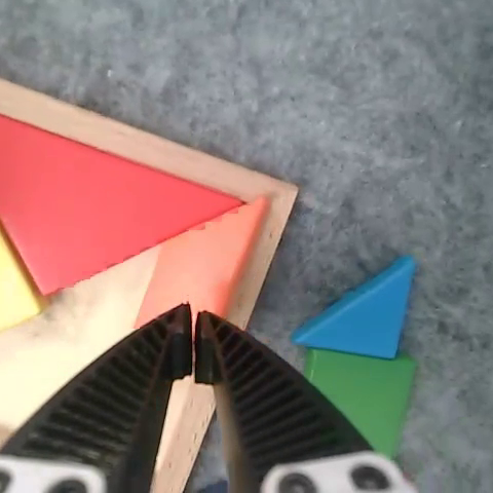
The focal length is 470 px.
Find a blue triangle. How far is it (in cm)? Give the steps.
Pixel: (361, 313)
Edges: (348, 293), (391, 356)
Size in pixels = sqrt((391 - 348)**2 + (356 - 293)**2) = 76 px
True size ~ 2.5 cm
Distance = focal length * true size / size in pixels = 470 * 2.5 / 76 = 15.5 cm
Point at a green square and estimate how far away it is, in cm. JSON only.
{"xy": [361, 394], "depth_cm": 15.7}
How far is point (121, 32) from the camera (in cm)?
14.4
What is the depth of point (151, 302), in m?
0.148
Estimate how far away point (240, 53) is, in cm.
14.6
